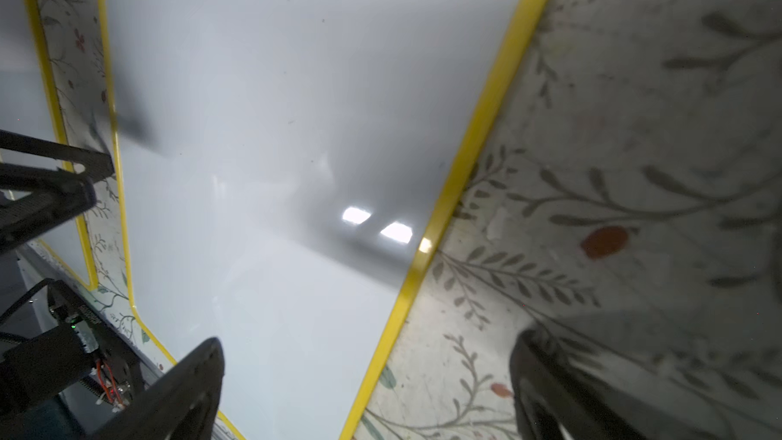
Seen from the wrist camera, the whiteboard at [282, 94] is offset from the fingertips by 3.6 centimetres left.
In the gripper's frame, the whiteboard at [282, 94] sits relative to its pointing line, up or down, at 6.8 centimetres up.
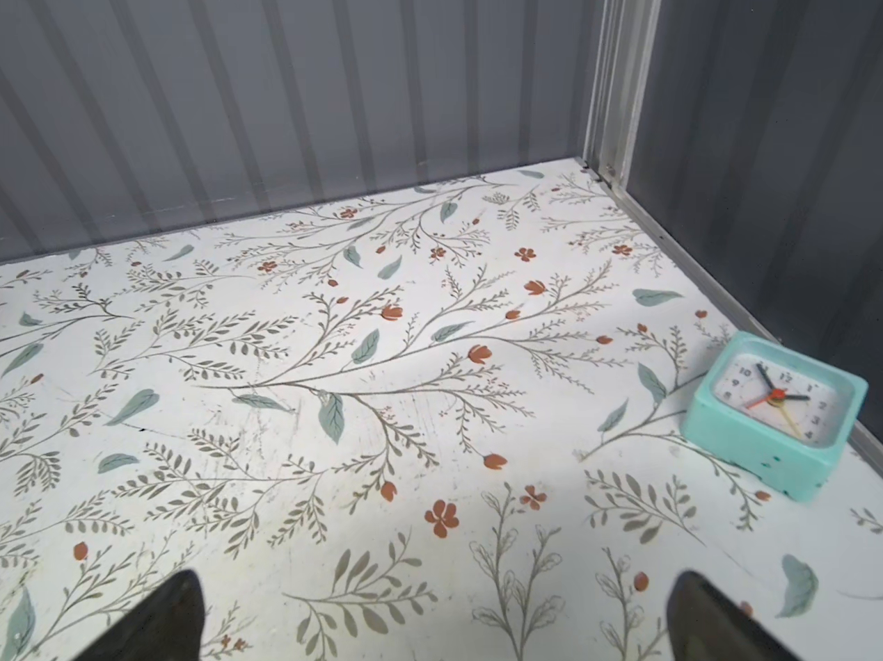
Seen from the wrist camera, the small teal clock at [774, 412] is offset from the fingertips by 16.1 centimetres right.
